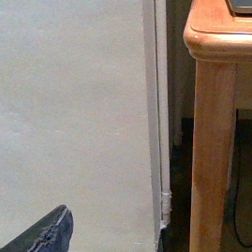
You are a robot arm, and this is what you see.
The camera is separated from the spot at <222, 77> by 33.9 cm.
The camera is separated from the spot at <202, 115> by 36.7 cm.
The camera is separated from the spot at <142, 17> by 62.6 cm.
The camera is separated from the spot at <88, 180> by 81.3 cm.
The camera is separated from the spot at <128, 192> by 81.3 cm.
